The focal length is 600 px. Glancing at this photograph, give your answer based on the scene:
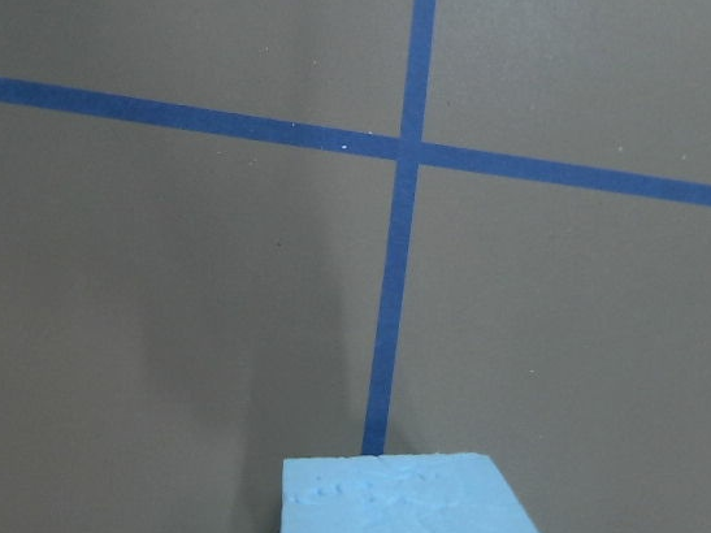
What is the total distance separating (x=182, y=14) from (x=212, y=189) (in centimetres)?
7.2

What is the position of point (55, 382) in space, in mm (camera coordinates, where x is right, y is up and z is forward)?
(-123, -48, 247)

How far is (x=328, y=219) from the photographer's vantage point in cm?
25.9

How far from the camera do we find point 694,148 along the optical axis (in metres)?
0.278

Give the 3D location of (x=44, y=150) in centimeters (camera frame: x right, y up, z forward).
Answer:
(-12.5, 4.7, 24.5)

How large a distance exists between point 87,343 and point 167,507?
7.6cm

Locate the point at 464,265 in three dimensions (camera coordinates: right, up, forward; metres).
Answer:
(0.048, 0.000, 0.267)

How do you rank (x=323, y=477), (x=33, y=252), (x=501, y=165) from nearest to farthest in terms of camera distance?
(x=323, y=477) < (x=33, y=252) < (x=501, y=165)

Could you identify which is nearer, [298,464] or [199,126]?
[298,464]

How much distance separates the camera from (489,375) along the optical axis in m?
0.269

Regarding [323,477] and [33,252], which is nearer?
[323,477]

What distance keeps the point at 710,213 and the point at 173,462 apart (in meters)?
0.266

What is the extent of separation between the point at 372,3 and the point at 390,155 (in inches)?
2.56

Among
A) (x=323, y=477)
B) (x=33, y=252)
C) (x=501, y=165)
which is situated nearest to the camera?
(x=323, y=477)

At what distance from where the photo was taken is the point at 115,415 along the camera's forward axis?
0.250 metres

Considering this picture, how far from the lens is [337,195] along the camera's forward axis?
10.22 inches

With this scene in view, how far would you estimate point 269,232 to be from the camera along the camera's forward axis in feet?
0.842

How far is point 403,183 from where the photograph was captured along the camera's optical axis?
0.863 ft

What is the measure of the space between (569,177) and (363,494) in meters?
0.177

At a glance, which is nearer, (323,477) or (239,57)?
(323,477)

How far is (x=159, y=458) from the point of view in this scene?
0.828 ft

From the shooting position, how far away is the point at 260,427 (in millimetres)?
257

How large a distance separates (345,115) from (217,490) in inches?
6.66
